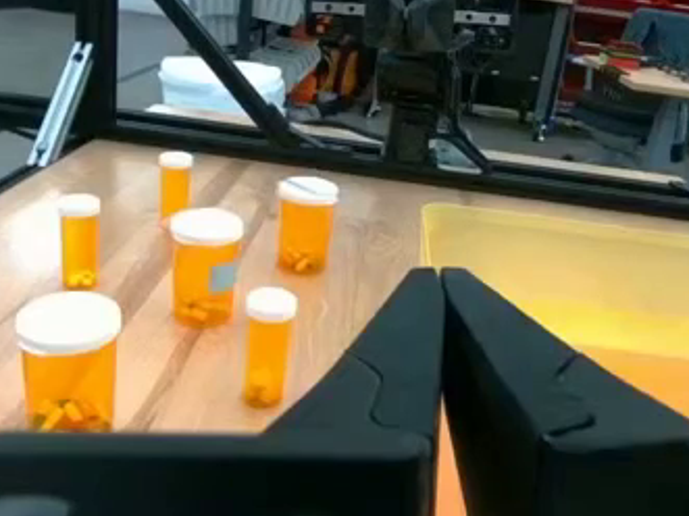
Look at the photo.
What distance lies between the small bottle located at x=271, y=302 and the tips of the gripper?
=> approx. 25.9cm
